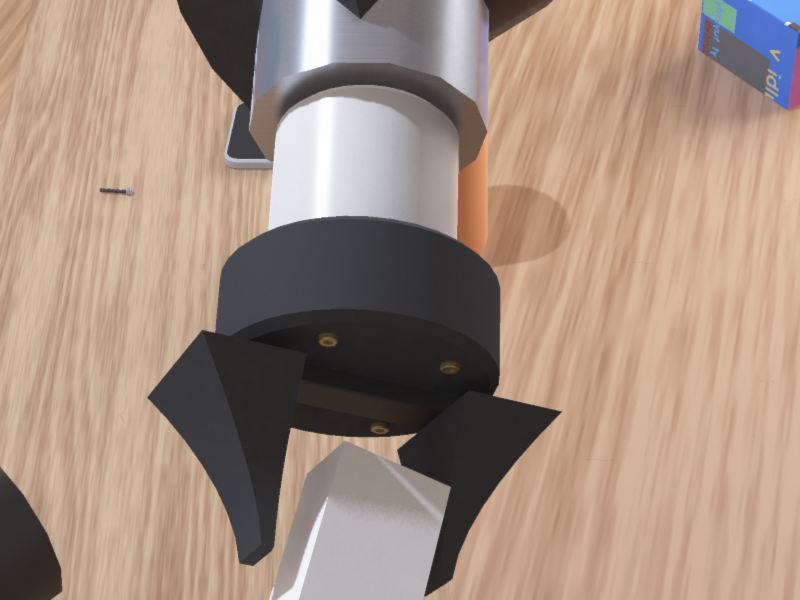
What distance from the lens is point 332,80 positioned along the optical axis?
475mm

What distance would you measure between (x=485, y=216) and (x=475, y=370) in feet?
2.110

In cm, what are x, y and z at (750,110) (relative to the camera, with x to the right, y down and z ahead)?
(24.4, -13.2, 120.5)

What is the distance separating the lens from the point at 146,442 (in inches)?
38.72

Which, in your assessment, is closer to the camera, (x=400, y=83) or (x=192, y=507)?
(x=400, y=83)

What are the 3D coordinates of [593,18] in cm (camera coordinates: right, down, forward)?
(14.5, -21.1, 129.9)

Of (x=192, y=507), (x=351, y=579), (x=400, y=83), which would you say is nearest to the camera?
(x=351, y=579)

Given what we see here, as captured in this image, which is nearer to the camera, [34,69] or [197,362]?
[197,362]

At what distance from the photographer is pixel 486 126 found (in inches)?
19.44

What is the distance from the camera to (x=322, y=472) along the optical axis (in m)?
0.442

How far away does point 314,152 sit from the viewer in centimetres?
46.7

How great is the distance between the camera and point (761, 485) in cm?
94.5

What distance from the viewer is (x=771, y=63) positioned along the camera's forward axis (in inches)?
47.12

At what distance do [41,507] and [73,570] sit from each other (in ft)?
0.167

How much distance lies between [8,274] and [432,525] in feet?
2.341

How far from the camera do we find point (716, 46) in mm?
1242

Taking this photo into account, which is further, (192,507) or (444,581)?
(192,507)

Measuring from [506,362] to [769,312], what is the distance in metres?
0.165

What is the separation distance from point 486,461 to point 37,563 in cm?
34.9

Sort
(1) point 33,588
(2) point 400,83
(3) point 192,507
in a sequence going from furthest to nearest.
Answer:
1. (3) point 192,507
2. (1) point 33,588
3. (2) point 400,83

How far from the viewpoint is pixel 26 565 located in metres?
0.736

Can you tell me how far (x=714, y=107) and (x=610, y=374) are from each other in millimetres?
282

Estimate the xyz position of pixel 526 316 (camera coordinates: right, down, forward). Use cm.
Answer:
(7.7, 1.0, 105.3)
